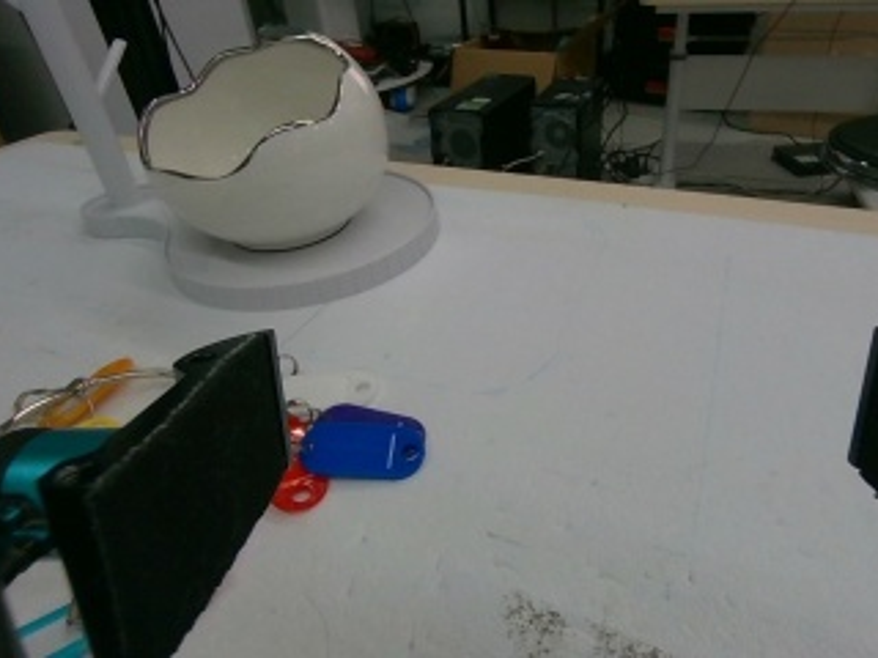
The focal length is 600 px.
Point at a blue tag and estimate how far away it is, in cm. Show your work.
Pixel: (360, 442)
Opposite edges: (303, 442), (423, 442)
Span in pixels = 423 - 303 = 120 px
Physical span ≈ 4.5 cm
Depth = focal length * physical span / span in pixels = 600 * 4.5 / 120 = 22.5 cm
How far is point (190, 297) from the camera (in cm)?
33.2
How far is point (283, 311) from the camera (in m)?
0.319
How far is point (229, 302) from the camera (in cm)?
32.0
